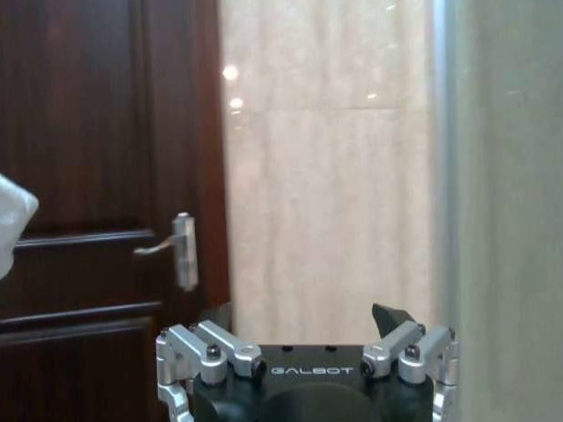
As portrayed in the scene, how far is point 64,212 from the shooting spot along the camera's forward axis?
2.532 feet

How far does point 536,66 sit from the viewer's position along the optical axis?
702 mm

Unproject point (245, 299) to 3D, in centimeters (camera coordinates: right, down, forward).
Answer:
(-8.4, 15.6, 70.3)

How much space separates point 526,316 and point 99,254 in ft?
3.61

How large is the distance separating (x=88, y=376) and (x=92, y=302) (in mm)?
153

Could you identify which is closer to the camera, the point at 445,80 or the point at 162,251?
the point at 445,80

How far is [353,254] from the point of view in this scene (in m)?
0.71

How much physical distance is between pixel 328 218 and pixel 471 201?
1.160ft

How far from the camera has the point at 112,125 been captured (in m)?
0.77

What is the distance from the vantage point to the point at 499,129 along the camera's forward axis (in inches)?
28.28

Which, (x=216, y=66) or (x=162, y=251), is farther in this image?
(x=162, y=251)

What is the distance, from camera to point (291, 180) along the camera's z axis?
0.70m

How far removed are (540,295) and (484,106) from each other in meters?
0.39

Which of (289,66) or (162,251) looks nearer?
(289,66)

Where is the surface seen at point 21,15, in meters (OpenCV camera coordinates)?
(-0.637, -0.360, 0.744)

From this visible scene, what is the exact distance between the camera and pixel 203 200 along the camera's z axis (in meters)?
0.67

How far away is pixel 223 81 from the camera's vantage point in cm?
67.3

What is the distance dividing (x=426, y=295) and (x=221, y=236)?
1.697 feet

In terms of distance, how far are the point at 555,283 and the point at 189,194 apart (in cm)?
94.5

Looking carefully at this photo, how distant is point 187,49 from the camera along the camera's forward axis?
76.4 centimetres

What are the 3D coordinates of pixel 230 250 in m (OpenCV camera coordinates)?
(-0.117, 0.067, 0.687)
